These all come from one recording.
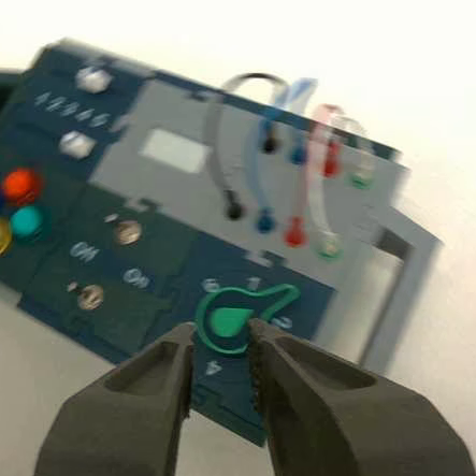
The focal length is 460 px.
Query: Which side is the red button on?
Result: left
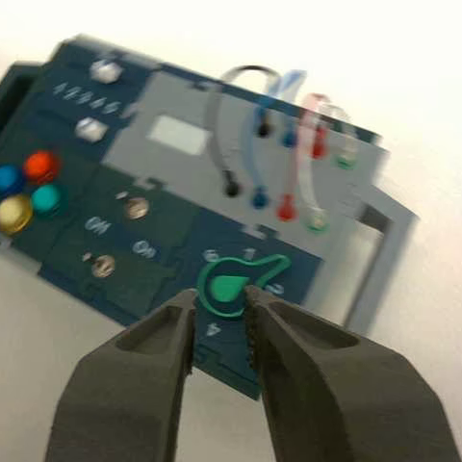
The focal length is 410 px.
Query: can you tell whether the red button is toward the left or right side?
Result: left
